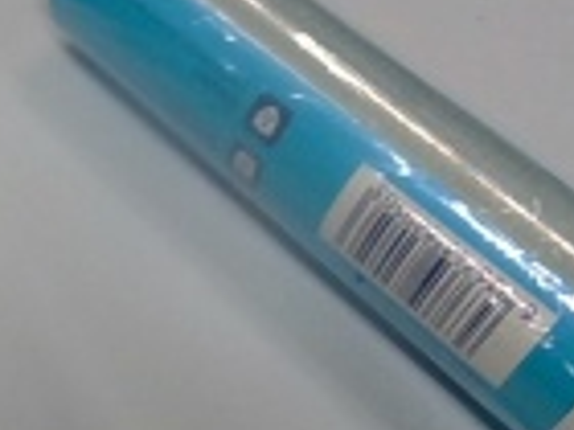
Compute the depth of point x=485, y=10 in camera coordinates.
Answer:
37.2 cm
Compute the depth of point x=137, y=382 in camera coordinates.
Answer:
24.0 cm
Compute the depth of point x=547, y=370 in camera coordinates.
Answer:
22.1 cm
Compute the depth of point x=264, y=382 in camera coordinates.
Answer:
24.9 cm
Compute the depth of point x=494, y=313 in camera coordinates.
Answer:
22.5 cm
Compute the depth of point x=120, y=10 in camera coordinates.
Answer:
26.3 cm
